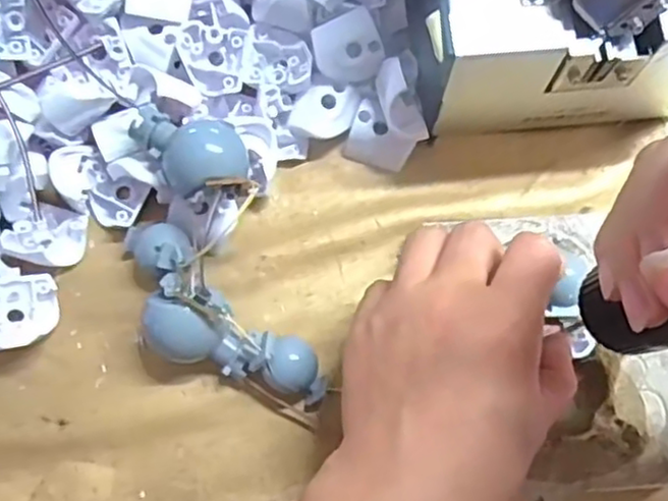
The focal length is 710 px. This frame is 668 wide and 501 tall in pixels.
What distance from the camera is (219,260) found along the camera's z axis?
0.331m

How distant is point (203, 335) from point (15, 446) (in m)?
0.100

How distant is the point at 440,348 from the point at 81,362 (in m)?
0.177

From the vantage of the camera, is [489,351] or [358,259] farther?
[358,259]

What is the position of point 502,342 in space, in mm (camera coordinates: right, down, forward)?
(54, 30, 226)

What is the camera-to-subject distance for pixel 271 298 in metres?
0.328

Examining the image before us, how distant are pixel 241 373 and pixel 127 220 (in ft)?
0.301

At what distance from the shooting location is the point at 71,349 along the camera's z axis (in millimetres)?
323

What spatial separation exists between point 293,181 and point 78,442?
0.506 ft

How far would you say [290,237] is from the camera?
13.29 inches

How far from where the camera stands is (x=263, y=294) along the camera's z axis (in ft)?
1.075

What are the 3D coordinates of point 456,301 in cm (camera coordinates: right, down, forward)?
(4.1, 1.7, 23.6)

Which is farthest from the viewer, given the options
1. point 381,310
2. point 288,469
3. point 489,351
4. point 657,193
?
point 288,469

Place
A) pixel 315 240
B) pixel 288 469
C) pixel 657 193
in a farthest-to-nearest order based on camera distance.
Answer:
1. pixel 315 240
2. pixel 288 469
3. pixel 657 193

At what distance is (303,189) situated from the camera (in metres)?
0.345

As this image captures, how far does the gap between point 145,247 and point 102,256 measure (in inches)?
1.36

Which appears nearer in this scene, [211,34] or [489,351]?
[489,351]

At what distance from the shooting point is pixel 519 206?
1.096 ft

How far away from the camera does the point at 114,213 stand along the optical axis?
1.098 feet

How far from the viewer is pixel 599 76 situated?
0.994ft

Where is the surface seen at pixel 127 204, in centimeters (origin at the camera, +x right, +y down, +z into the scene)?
(-9.8, -2.2, 33.5)

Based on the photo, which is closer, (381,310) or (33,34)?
(381,310)

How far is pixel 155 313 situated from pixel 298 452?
0.284 feet
